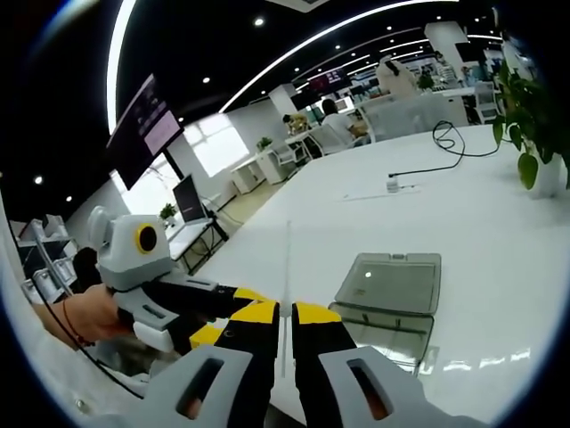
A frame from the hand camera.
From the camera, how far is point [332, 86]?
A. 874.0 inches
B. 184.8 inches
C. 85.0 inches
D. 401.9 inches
C
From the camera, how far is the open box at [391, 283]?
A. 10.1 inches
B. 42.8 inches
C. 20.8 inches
A
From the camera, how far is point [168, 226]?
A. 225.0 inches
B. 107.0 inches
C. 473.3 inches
B
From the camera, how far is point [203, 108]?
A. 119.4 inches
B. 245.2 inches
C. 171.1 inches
C
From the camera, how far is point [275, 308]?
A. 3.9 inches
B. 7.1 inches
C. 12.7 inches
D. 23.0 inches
A
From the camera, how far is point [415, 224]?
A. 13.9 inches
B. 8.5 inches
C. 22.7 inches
A
